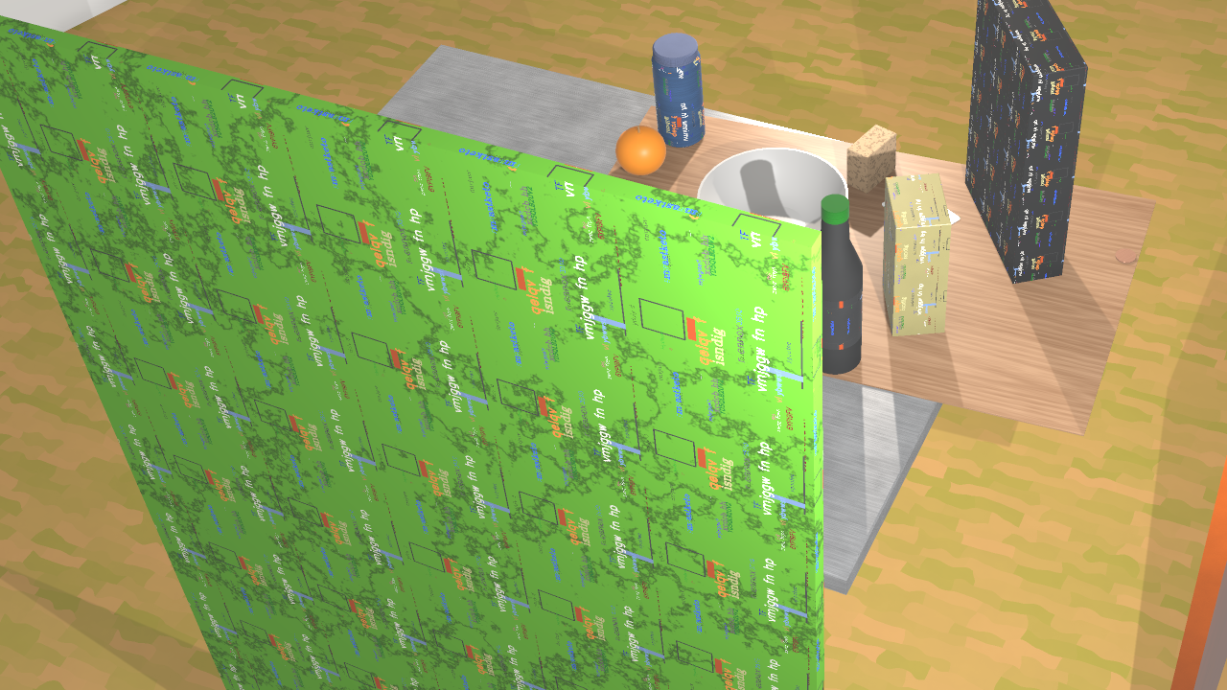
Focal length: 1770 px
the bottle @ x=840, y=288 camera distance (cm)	191
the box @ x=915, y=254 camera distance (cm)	195
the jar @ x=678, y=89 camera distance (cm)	224
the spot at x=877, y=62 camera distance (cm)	364
